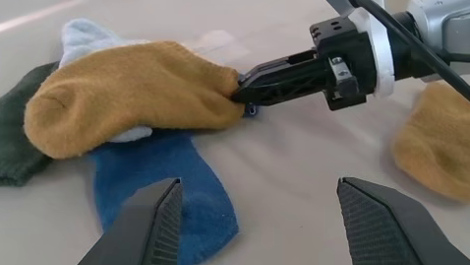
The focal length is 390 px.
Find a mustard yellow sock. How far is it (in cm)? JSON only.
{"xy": [152, 84], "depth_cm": 26.2}
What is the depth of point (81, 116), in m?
0.228
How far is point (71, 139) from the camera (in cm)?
22.7
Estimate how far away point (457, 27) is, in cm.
24.8
